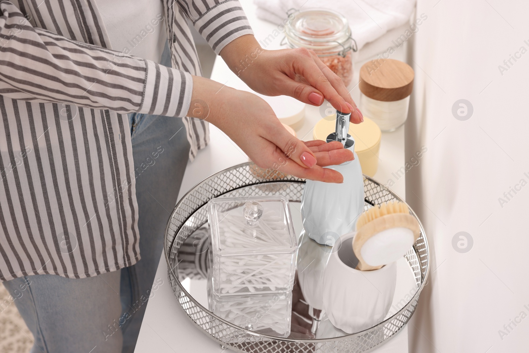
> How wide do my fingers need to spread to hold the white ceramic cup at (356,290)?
0.083 m
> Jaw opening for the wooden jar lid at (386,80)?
0.084 m
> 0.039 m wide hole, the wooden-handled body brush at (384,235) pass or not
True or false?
False
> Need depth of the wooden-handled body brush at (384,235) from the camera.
0.618 m
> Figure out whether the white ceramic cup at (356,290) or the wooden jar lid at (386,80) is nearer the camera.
The white ceramic cup
